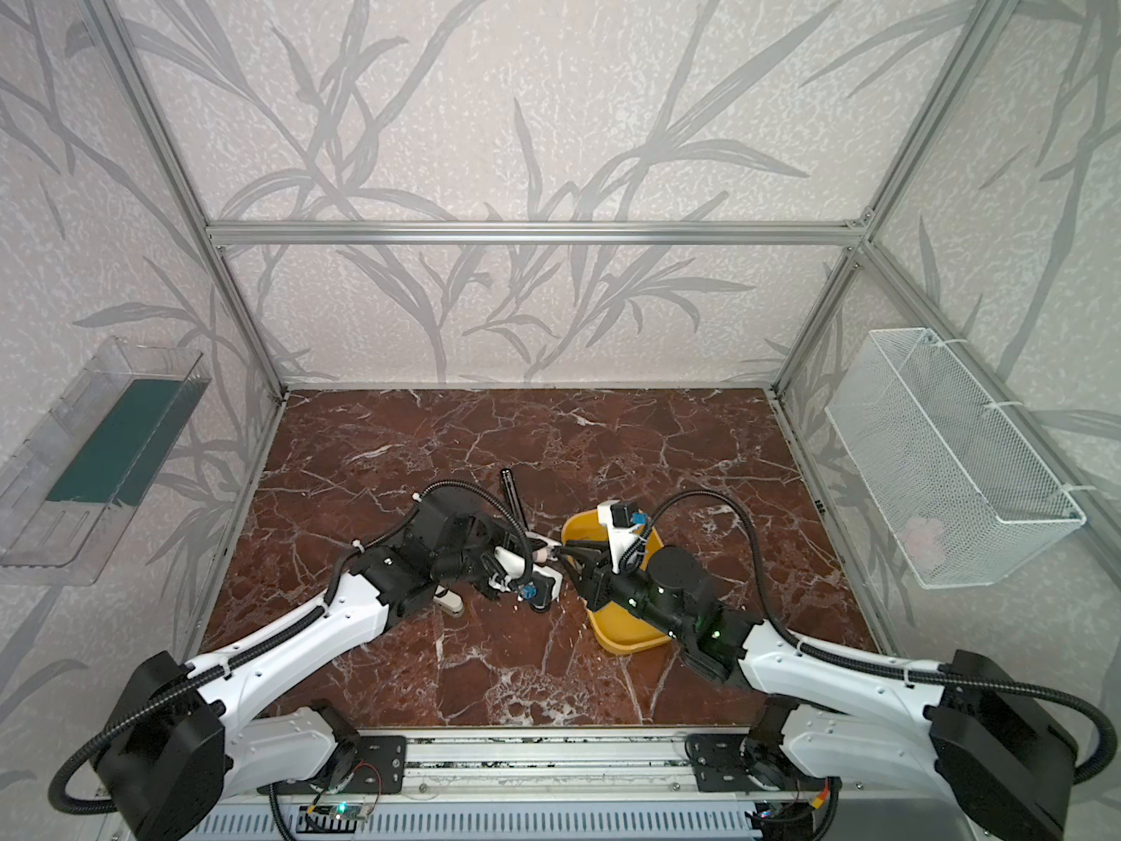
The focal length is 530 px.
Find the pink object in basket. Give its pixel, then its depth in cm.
(922, 533), 75.0 cm
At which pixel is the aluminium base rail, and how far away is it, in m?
(362, 762), 0.747 m
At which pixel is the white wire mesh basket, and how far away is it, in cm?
(945, 501), 79.9 cm
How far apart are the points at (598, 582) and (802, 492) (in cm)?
61.3
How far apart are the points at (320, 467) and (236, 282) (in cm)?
39.8
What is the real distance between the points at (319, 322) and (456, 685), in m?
0.776
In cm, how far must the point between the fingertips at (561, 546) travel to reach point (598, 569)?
10.8
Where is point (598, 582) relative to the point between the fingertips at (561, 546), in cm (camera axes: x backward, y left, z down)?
10.2, -3.7, 2.6
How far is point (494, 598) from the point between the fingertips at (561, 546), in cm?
14.7
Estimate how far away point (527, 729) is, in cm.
79.3
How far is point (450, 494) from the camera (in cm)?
60.9
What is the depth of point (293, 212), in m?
0.950
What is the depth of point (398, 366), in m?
1.237
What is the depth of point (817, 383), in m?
1.172
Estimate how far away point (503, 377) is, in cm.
126.3
